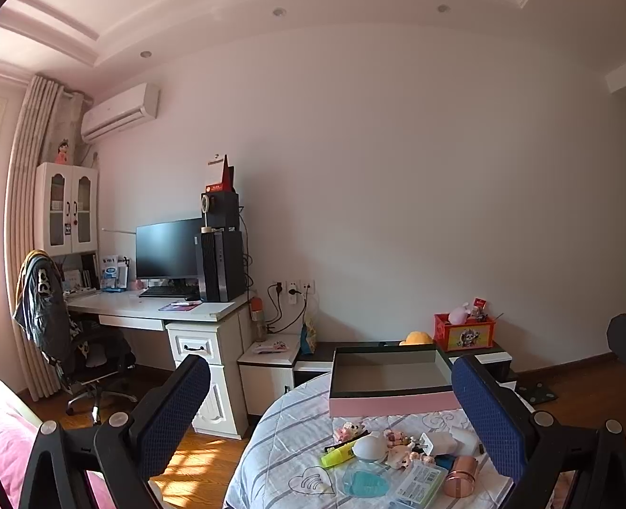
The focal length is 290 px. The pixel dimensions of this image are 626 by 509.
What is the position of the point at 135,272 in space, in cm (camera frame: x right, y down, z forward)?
(-134.3, 11.3, 190.6)

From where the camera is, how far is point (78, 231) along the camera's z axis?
1.79 m

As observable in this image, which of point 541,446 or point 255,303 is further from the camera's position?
point 255,303

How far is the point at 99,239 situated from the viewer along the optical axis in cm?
198.8

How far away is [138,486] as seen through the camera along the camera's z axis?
4.0 centimetres

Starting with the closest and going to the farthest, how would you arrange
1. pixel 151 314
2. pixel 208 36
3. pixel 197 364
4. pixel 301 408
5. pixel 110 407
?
pixel 197 364 → pixel 301 408 → pixel 151 314 → pixel 110 407 → pixel 208 36

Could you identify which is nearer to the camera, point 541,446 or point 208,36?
point 541,446

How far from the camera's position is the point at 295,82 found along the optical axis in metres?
1.70

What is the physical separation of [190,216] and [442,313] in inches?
68.28

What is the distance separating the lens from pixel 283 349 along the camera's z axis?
151.1 centimetres

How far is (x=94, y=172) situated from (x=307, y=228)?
1958mm

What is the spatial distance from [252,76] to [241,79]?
0.08m

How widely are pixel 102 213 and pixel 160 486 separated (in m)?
2.06

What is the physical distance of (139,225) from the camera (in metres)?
1.90

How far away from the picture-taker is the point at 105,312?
4.439ft

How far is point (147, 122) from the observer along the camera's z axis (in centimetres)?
186.7

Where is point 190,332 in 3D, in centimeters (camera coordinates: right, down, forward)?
(-59.0, 36.2, 126.9)

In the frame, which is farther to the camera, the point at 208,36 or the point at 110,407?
the point at 208,36

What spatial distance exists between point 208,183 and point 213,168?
9.0cm

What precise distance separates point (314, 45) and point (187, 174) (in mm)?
1252

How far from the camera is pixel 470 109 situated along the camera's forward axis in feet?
5.07

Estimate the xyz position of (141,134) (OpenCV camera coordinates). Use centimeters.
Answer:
(-135.6, -96.2, 187.9)

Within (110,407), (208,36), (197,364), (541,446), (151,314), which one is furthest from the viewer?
(208,36)
